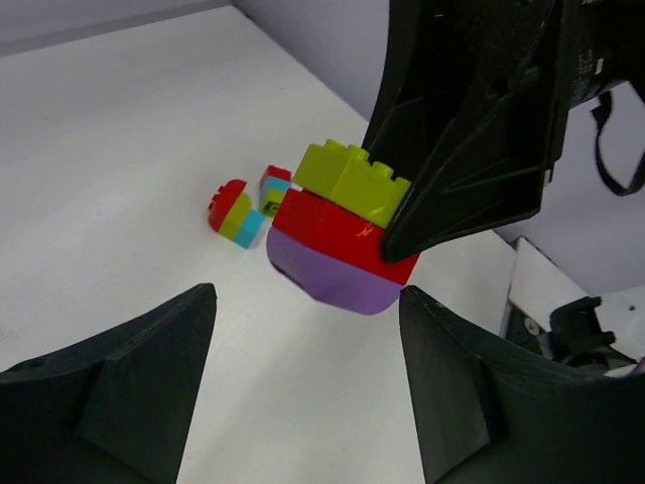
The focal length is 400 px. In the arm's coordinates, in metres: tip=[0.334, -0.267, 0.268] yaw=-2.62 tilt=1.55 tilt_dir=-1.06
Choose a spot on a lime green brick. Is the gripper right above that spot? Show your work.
Lime green brick: at (337, 171)
Spot straight below the gripper: (176, 433)
Error right in the image: about 0.000 m
Error up in the image: about 0.040 m
Image right, in the arm's axes = (cos(yaw), sin(yaw)) = (cos(-2.62), sin(-2.62)) = (-0.867, -0.498)
Image up, in the arm's axes = (-sin(yaw), cos(yaw)) = (0.498, -0.867)
Move = error right * image right + error up * image up = 0.000 * (-0.867, -0.498) + 0.040 * (0.498, -0.867) = (0.020, -0.035) m
Target = tip + move = (0.334, -0.267) + (0.020, -0.035) = (0.354, -0.302) m
Distance to move = sqrt(0.020^2 + (-0.035)^2) = 0.040 m
Lined up (within 0.02 m)? 0.040 >= 0.02, so no
